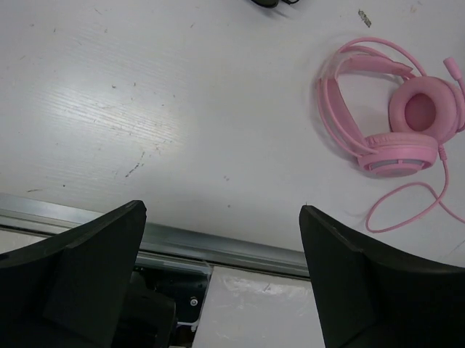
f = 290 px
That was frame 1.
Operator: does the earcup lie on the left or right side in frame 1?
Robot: right
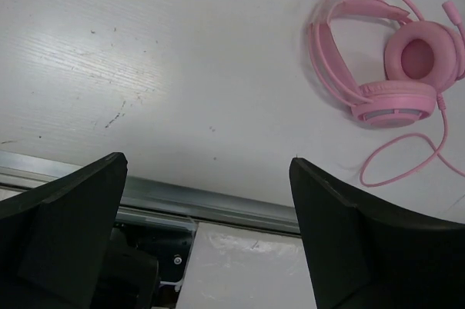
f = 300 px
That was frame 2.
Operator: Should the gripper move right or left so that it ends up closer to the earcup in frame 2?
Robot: right
